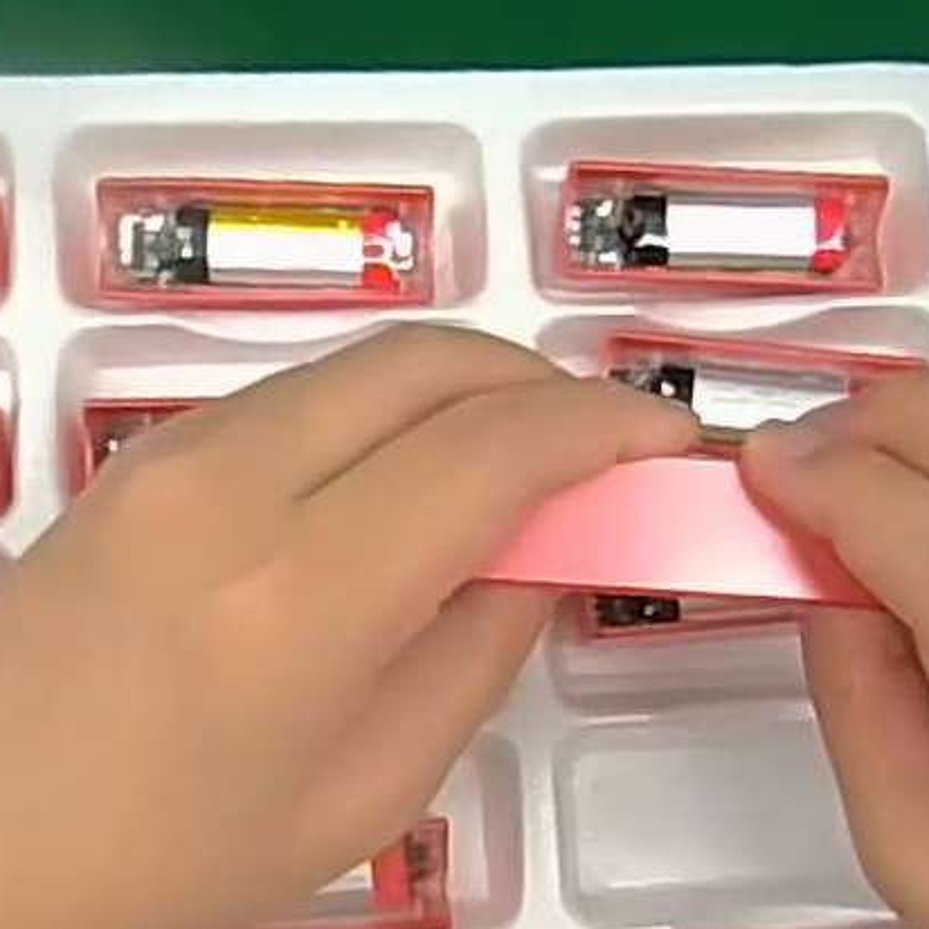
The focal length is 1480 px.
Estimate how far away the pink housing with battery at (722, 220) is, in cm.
36.9
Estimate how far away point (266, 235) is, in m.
0.348
